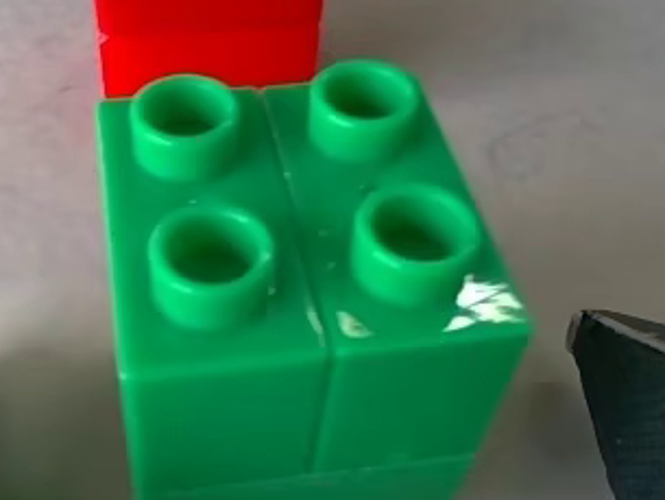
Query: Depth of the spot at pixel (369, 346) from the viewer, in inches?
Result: Around 2.8in.
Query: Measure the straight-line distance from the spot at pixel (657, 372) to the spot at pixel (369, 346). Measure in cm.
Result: 3.3cm or so.
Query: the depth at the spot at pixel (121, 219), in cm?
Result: It's about 7.7cm away.
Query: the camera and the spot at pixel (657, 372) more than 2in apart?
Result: yes
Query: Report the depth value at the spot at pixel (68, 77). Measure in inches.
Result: Roughly 5.5in.
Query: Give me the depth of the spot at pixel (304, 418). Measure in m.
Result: Looks like 0.076m.
